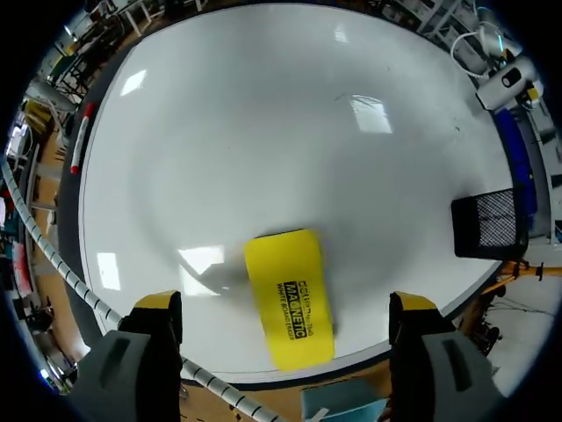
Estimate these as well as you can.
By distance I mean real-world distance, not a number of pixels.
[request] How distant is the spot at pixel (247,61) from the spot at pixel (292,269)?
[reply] My estimate is 22.4 centimetres.
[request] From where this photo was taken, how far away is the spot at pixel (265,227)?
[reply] Roughly 14.3 centimetres from the viewpoint.
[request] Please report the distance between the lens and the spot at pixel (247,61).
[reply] About 15.8 centimetres.
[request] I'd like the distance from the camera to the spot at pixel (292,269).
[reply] Roughly 11.5 centimetres.
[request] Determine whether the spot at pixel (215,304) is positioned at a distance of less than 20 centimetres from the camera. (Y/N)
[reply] Y
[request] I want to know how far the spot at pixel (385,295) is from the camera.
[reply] Around 14.3 centimetres.
